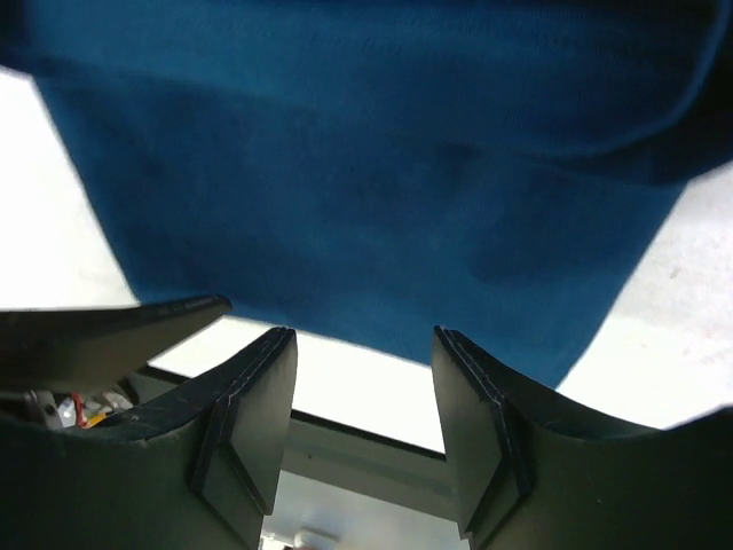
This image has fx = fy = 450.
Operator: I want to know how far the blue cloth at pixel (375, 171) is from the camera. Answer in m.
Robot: ~0.163 m
